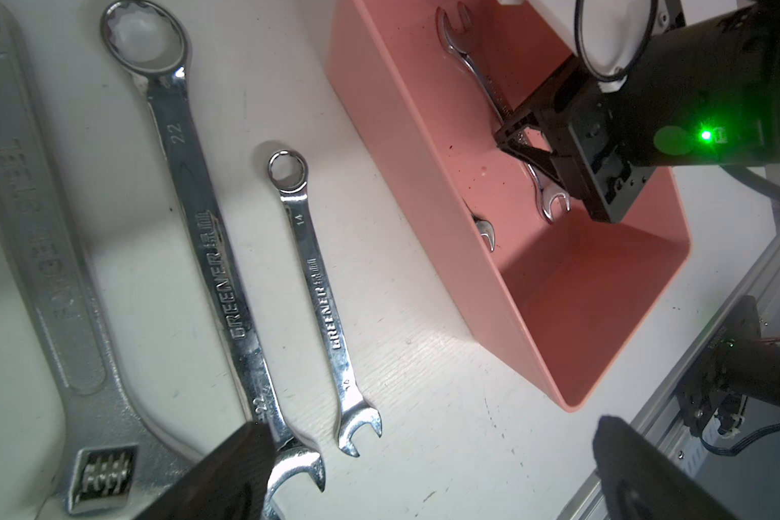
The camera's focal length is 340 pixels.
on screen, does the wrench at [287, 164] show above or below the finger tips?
Above

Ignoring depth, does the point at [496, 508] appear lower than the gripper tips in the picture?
Yes

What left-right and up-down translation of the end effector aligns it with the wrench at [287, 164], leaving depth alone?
Left: 83 mm; up: 38 mm

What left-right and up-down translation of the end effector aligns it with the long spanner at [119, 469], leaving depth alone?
Left: 144 mm; down: 67 mm

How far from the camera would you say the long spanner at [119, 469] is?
153 mm

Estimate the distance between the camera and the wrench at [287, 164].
191 mm

